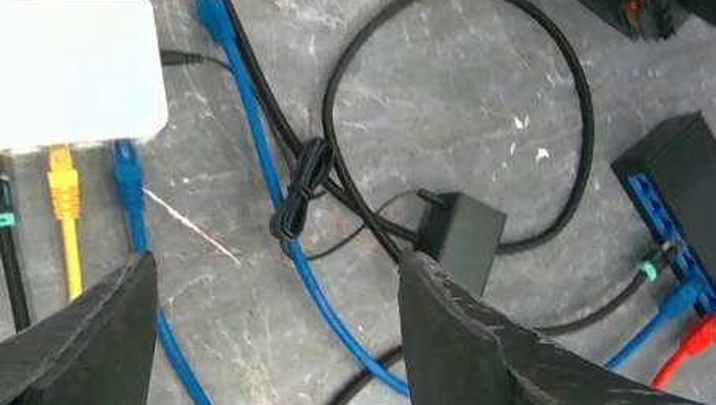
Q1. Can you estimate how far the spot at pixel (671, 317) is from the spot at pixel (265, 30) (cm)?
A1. 31.0

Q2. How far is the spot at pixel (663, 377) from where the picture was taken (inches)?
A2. 17.6

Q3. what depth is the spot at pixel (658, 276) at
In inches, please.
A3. 18.6

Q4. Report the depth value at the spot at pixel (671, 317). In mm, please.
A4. 454

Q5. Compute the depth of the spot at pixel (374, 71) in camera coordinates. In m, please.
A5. 0.401

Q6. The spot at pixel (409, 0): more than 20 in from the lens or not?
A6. nope

